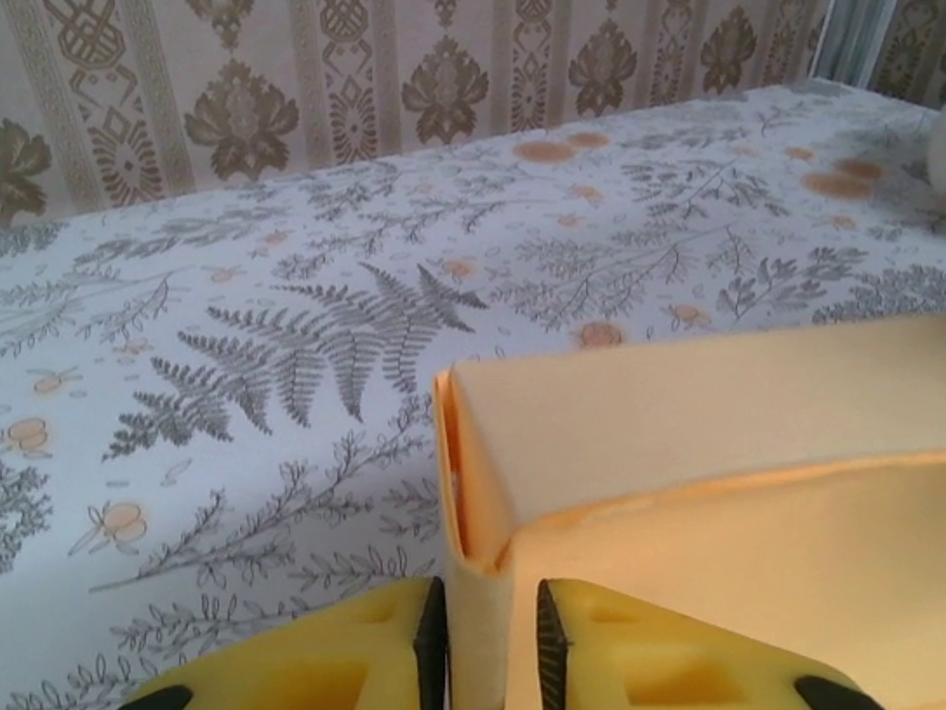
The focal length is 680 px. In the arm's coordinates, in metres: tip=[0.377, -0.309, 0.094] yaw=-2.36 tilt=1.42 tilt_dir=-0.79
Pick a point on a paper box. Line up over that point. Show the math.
Paper box: pixel (644, 455)
Spot straight below the gripper: (491, 609)
Error right in the image ≈ 0.018 m
Error up in the image ≈ 0.002 m
Image right, in the arm's axes = (cos(yaw), sin(yaw)) = (cos(-2.36), sin(-2.36)) = (-0.710, -0.704)
Image up, in the arm's axes = (-sin(yaw), cos(yaw)) = (0.704, -0.710)
Move = error right × image right + error up × image up = 0.018 × (-0.710, -0.704) + 0.002 × (0.704, -0.710) = (-0.011, -0.014) m
Target = tip + move = (0.377, -0.309) + (-0.011, -0.014) = (0.366, -0.323) m
Distance to move = √((-0.011)² + (-0.014)²) = 0.018 m
Lined up to begin with (within 0.02 m)? 0.018 < 0.02, so yes
